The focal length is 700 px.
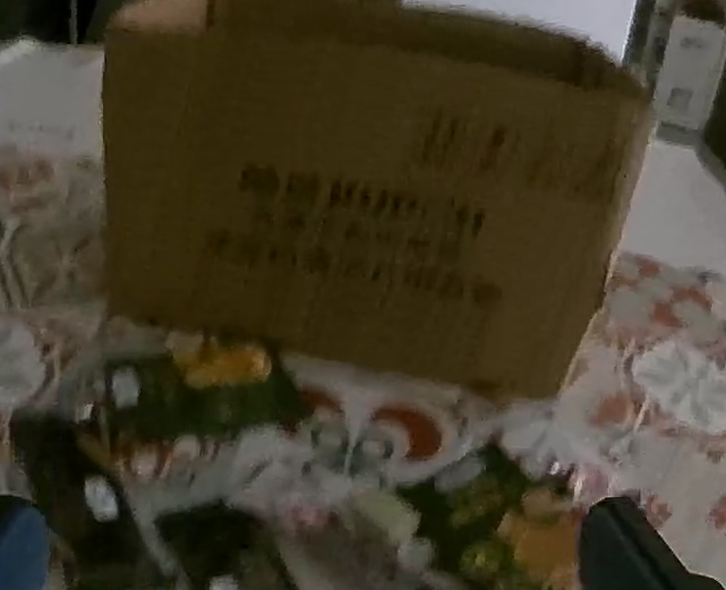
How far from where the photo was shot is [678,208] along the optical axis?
1.853 ft

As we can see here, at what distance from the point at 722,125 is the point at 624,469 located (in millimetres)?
3403

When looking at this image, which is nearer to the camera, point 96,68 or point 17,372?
point 17,372

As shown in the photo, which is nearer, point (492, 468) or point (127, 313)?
point (492, 468)

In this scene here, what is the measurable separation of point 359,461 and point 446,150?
132 mm

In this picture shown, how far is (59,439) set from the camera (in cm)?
25.1

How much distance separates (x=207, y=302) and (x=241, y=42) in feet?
0.417

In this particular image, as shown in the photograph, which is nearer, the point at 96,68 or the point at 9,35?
the point at 96,68

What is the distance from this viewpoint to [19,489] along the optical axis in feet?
0.765

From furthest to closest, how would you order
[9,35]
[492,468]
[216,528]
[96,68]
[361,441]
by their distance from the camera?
[9,35] > [96,68] > [361,441] > [492,468] > [216,528]

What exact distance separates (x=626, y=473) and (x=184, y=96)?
25.6 centimetres

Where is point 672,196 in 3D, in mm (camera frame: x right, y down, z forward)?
(282, -89, 588)

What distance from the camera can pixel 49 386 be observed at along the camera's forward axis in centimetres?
29.4

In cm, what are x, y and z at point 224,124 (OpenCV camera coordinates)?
(-5.5, -6.9, 27.3)

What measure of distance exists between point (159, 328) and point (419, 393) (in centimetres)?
13.3

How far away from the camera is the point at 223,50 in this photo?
25.6 centimetres

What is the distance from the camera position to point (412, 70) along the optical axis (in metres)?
0.252

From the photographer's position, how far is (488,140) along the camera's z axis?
262 millimetres

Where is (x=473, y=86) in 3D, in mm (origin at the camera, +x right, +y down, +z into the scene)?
(42, -78, 252)

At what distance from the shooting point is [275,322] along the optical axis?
32.6 cm

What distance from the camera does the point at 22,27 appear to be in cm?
160.9

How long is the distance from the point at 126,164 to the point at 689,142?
3469 millimetres

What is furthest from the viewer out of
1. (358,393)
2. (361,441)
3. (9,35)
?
(9,35)
